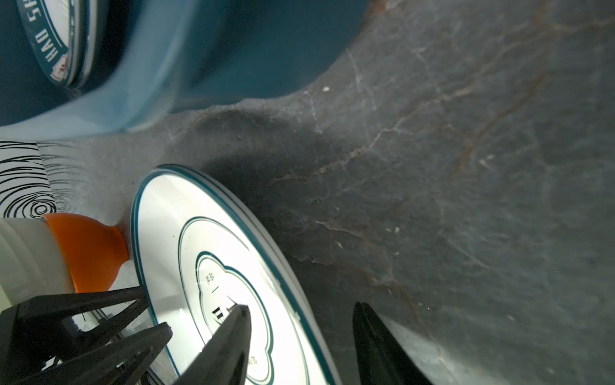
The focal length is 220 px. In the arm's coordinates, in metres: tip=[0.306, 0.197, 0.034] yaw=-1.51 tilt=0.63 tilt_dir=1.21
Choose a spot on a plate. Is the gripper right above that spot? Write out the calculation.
Plate: pixel (210, 261)
Spot straight below the gripper: (323, 283)
Error right in the image ≈ -0.085 m
Error up in the image ≈ -0.009 m (measured in the arm's xy plane; from this camera angle, the point appears above the landing spot)
Image right, in the arm's axes = (cos(yaw), sin(yaw)) = (cos(-1.51), sin(-1.51)) = (0.061, -0.998)
Image up, in the arm's axes = (-sin(yaw), cos(yaw)) = (0.998, 0.061)
Move = error right * image right + error up * image up = -0.085 * (0.061, -0.998) + (-0.009) * (0.998, 0.061) = (-0.014, 0.084) m
Goal = tip + move = (0.306, 0.197) + (-0.014, 0.084) = (0.292, 0.281) m
Length of the move = sqrt((-0.014)^2 + 0.084^2) = 0.085 m
Lined up (within 0.02 m)? 0.085 >= 0.02, so no
